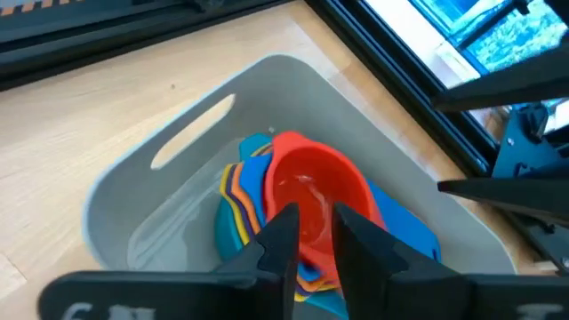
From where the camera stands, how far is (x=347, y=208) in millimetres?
100

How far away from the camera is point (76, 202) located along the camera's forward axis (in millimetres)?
159

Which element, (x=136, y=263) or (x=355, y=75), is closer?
(x=136, y=263)

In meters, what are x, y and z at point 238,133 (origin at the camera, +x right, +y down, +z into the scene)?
(-0.035, -0.022, 0.210)

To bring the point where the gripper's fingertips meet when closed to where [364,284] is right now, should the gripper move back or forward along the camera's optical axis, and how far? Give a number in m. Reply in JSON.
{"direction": "back", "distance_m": 0.039}

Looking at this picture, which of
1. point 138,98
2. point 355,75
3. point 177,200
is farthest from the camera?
point 355,75

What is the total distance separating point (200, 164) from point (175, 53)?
4.20 inches

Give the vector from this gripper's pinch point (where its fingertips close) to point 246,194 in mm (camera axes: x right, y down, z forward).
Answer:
(-29, -4, 27)

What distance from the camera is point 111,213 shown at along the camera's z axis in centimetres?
12.0

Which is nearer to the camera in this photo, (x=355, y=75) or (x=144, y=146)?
(x=144, y=146)

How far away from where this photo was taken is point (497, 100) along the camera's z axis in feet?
0.347

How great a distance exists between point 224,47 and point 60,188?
16.9 cm

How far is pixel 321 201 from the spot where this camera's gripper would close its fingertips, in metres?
0.060

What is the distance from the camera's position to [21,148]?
0.159 m

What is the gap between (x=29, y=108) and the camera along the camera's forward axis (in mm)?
169

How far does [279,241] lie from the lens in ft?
0.239

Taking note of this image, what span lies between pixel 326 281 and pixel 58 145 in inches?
6.68

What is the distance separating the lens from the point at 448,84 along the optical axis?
0.389m

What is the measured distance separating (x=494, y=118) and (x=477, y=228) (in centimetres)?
33.2

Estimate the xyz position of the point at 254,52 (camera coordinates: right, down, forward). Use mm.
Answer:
(-31, -105, 272)

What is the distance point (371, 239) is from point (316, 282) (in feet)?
0.213

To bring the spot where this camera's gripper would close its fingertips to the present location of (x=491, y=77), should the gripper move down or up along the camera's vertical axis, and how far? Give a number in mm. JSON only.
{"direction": "up", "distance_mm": 51}

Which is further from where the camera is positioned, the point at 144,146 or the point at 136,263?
the point at 136,263

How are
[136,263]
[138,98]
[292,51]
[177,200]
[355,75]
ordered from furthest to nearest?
[355,75], [292,51], [138,98], [177,200], [136,263]

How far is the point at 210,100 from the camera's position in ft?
0.445

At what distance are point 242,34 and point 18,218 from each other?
0.220 m

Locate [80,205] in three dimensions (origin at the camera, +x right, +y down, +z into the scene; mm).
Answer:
(-116, 24, 159)
